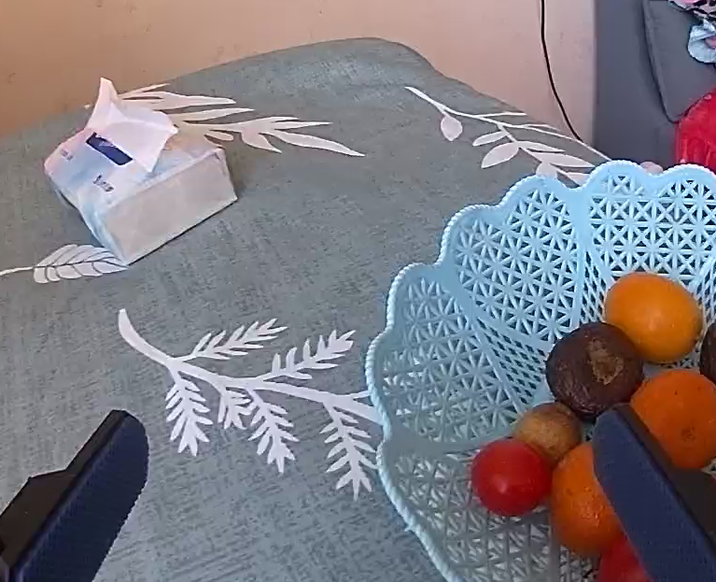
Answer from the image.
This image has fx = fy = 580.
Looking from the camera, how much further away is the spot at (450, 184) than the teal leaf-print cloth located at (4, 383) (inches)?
3.4 inches
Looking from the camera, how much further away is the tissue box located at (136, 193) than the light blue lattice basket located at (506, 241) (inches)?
2.8 inches
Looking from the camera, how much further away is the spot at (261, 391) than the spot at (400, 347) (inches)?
1.9 inches
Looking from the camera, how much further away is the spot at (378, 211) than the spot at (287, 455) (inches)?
4.6 inches
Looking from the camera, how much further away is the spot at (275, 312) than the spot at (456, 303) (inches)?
2.3 inches
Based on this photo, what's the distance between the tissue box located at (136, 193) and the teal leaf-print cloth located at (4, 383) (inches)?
5.3 inches
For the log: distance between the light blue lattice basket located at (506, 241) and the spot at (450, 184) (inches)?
4.6 inches
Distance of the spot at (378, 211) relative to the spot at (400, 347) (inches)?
6.1 inches
